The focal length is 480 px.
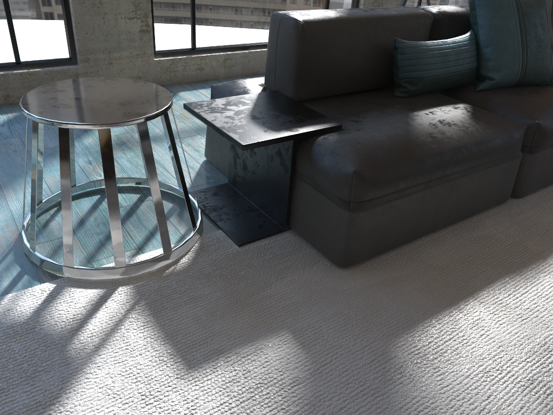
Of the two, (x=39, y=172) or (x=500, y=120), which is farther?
(x=500, y=120)

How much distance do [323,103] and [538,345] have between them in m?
1.14

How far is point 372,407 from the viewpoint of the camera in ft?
3.76

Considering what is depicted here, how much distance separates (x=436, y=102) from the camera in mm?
1992

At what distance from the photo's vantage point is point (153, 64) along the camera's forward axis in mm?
3084

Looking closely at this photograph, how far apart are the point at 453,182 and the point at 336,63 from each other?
65 cm

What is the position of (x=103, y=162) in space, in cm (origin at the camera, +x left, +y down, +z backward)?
(49, -13, -137)

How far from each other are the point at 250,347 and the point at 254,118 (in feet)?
2.59

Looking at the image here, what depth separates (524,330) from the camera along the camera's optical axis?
4.64ft

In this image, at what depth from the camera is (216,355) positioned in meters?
1.25

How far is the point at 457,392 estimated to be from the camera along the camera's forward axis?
3.95ft

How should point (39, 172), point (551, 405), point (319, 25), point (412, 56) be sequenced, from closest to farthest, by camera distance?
1. point (551, 405)
2. point (39, 172)
3. point (319, 25)
4. point (412, 56)

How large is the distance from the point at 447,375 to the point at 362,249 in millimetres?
482

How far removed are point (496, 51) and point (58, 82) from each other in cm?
184

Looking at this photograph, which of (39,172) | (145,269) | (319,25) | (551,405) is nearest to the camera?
(551,405)

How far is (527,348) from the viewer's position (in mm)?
1352

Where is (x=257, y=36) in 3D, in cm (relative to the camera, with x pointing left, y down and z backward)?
(14, -125, -351)

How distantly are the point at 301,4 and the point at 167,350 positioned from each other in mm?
3056

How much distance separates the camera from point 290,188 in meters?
1.68

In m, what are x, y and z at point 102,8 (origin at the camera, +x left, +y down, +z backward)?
(1.00, -1.15, -2.76)

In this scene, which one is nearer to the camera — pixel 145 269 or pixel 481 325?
pixel 481 325

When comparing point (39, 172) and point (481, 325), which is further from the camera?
point (39, 172)

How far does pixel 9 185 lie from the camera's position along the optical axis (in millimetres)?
1933
